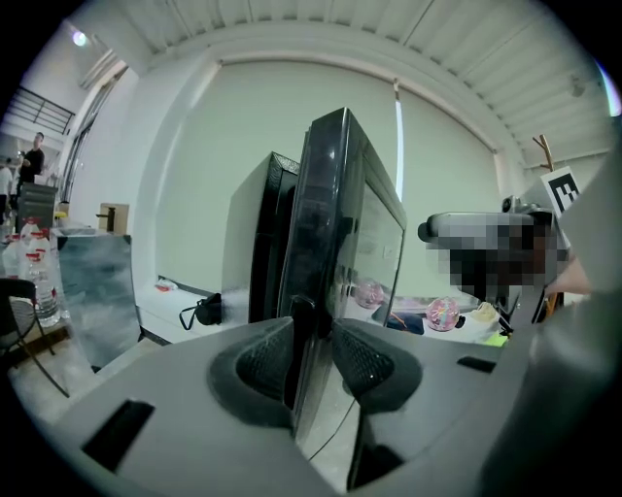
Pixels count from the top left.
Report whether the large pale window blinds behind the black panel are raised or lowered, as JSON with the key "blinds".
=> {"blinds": "lowered"}
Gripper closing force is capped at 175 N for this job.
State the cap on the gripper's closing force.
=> 175 N
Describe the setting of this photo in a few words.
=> Indoor room with white walls
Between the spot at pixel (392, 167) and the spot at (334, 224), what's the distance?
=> 1125 mm
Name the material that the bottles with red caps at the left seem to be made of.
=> Clear plastic
